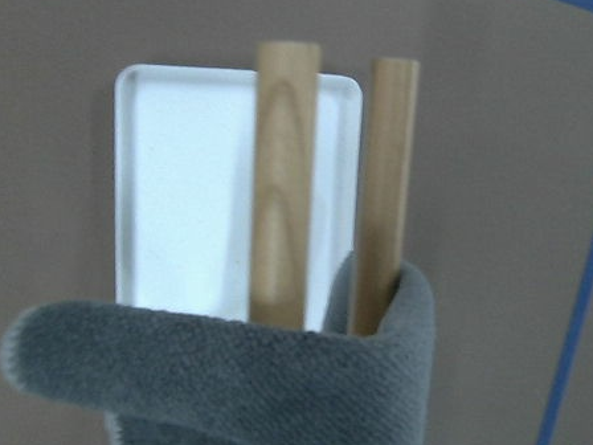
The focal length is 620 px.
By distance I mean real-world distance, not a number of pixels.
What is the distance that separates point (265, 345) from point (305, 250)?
3.0 centimetres

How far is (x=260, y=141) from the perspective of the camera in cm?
14.5

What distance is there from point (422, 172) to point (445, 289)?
0.06 m

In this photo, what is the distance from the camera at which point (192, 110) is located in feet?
0.87

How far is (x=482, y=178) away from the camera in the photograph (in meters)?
0.31

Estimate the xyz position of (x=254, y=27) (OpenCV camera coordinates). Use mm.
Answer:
(-18, -84, 267)

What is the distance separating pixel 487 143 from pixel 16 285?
8.98 inches

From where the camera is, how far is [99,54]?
25.2 cm

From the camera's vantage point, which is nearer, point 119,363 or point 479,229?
point 119,363

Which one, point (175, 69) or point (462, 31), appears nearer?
point (175, 69)

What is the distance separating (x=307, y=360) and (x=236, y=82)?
0.16 m

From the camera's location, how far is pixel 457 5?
29.2 centimetres

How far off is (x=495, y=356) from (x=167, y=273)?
0.19 metres

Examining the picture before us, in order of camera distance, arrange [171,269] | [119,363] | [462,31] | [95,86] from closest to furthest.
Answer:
[119,363] < [95,86] < [171,269] < [462,31]

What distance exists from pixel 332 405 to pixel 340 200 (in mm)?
167

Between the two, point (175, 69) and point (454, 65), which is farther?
point (454, 65)

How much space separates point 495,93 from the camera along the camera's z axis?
0.31m

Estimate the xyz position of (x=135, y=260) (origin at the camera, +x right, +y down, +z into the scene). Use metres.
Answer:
(-0.069, 0.016, 0.269)

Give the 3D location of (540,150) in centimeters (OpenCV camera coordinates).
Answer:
(13.0, -3.9, 32.1)

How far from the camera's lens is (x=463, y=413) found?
13.31 inches

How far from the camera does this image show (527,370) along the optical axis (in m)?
0.35

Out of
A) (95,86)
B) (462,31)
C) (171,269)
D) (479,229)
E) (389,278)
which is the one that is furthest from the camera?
(479,229)

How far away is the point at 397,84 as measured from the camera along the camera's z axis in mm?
179
